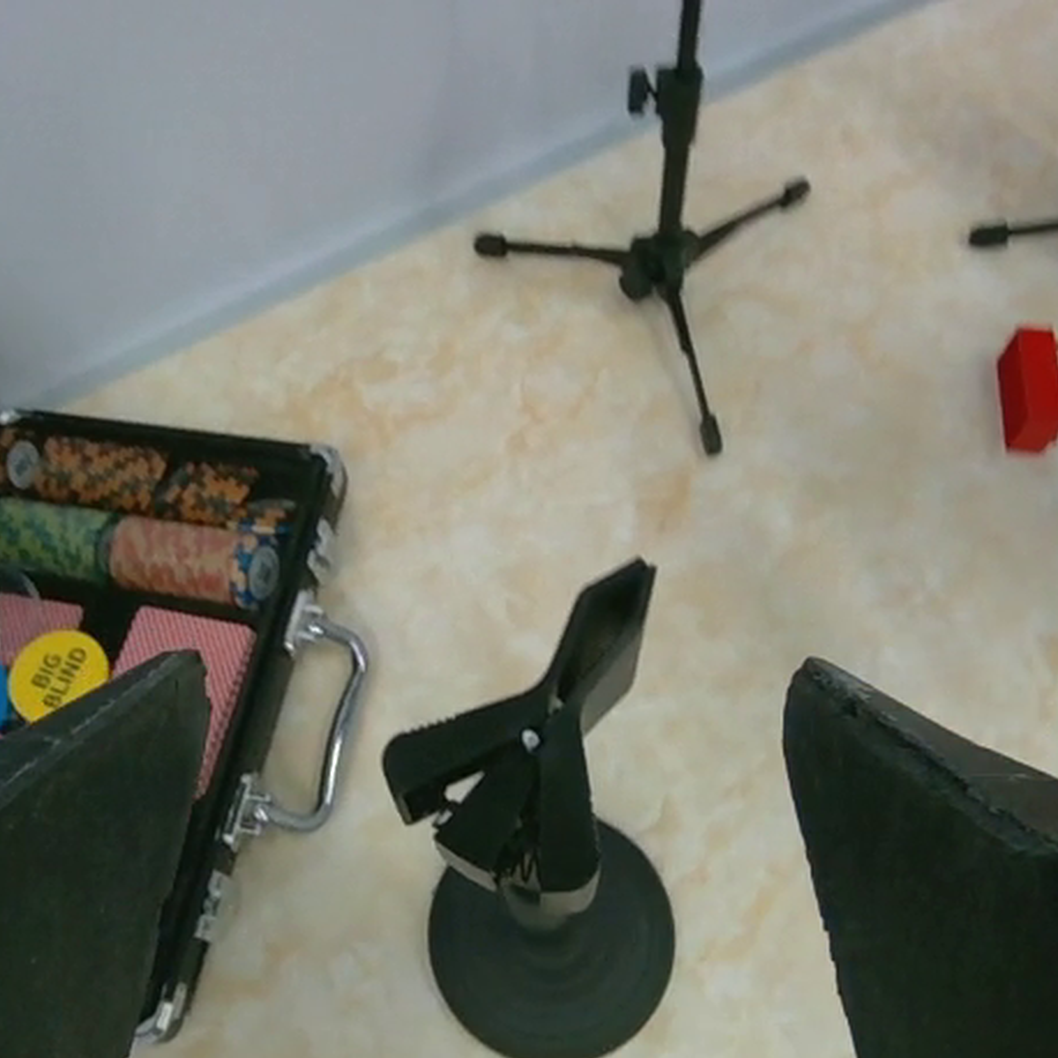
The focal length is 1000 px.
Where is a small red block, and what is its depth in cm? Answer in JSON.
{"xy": [1036, 416], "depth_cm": 52.1}
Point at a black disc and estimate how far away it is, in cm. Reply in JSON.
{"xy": [553, 994], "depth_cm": 42.5}
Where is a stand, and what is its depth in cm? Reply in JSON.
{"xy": [650, 264], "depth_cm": 57.8}
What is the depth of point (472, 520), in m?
0.555
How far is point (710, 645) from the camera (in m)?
0.509
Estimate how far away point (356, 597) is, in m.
0.540
